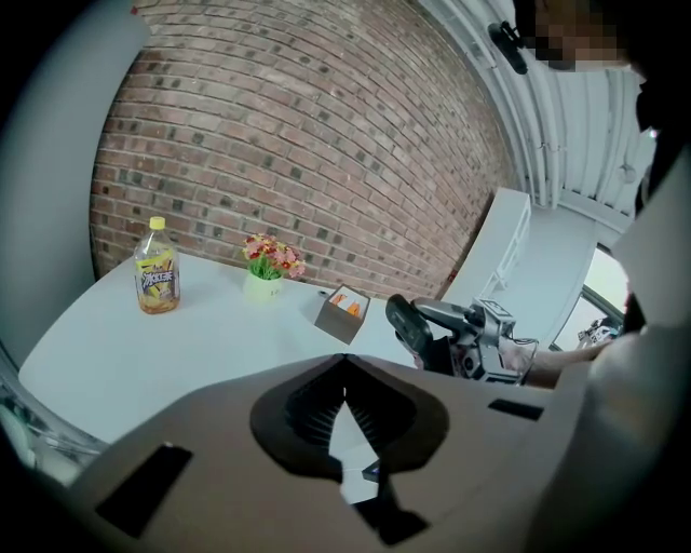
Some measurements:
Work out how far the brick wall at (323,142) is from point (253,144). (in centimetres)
I'd say 24.7 centimetres.
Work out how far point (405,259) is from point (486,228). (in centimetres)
I'd say 82.4 centimetres.
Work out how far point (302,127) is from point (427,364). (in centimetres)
I'd say 74.9 centimetres.
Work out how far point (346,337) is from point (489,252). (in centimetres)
I'd say 128.9 centimetres.
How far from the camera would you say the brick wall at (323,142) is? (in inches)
19.5 inches from the camera.
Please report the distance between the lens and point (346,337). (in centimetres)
Close to 47.0 centimetres.
